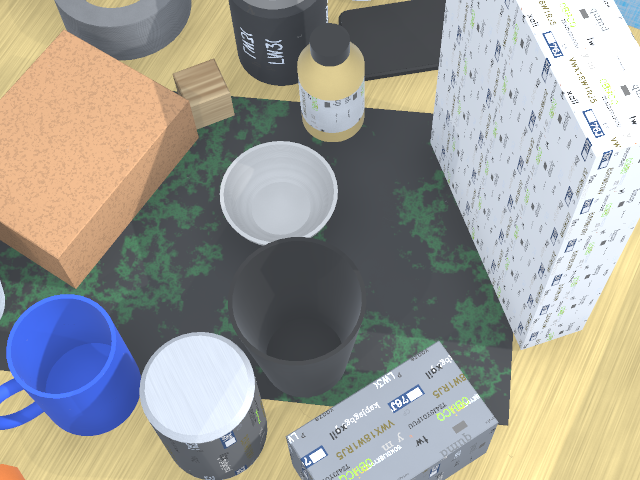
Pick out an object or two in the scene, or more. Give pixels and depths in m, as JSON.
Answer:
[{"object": "bowl", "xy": [278, 192], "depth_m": 0.876}, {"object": "box", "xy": [398, 426], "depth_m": 0.713}]

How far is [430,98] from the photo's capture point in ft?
3.00

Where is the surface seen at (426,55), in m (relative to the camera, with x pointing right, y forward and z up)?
(0.089, 0.923, 0.155)

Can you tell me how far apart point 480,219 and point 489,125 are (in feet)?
0.37

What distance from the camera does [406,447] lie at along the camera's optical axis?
70.7 cm

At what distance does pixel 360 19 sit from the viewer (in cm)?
94.1

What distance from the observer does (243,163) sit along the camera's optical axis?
2.834 ft

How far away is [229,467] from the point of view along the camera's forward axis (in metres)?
0.76

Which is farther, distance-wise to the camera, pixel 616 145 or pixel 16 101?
pixel 16 101

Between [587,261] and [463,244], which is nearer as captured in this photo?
[587,261]

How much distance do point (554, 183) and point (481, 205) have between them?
0.564 ft

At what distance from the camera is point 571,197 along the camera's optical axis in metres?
0.61

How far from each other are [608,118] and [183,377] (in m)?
0.31

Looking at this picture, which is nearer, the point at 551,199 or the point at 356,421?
the point at 551,199

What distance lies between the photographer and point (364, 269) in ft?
2.79

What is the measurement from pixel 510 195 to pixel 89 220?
30.9 cm

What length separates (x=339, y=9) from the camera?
95.7cm

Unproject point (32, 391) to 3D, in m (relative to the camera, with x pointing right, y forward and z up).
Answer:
(-0.188, 0.719, -0.099)
